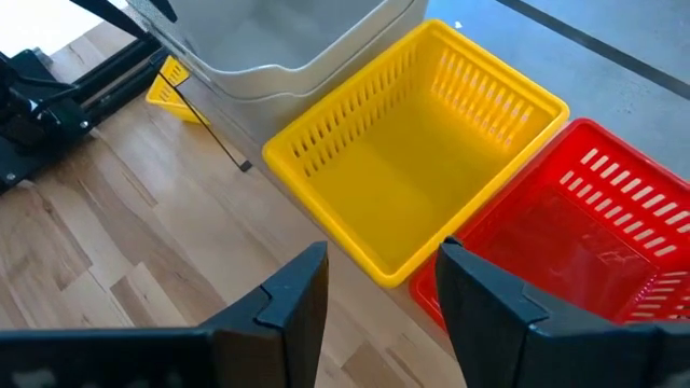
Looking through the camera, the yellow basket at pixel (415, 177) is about 268 mm away.
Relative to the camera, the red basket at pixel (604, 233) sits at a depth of 245 mm.
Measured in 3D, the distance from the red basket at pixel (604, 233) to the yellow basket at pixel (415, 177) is 138 mm.
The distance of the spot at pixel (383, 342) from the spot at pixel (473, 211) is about 222 mm.
